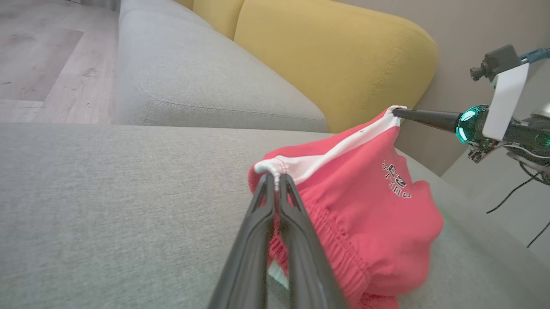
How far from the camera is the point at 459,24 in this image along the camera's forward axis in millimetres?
674

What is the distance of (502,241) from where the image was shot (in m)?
0.337

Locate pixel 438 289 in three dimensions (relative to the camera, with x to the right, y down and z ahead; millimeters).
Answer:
(154, 118, 190)

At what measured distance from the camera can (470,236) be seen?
0.299 meters

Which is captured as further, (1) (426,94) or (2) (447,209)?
(1) (426,94)

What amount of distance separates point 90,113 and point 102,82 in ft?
1.081

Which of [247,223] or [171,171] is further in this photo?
[171,171]

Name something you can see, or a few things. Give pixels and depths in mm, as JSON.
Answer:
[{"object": "yellow back cushion", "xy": [335, 55], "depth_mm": 717}]

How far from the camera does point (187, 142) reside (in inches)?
9.70

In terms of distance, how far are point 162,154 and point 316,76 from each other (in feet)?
2.312

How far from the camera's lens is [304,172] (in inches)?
5.31

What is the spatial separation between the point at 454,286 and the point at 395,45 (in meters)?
0.622

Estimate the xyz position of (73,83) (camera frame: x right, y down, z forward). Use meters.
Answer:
(-0.942, -0.376, 0.929)

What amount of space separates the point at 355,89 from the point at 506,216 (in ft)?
2.630

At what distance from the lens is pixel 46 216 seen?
124 millimetres

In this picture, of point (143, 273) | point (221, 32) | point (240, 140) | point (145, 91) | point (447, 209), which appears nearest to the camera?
point (143, 273)

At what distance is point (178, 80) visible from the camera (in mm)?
450

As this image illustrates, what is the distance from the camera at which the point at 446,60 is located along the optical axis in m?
0.710
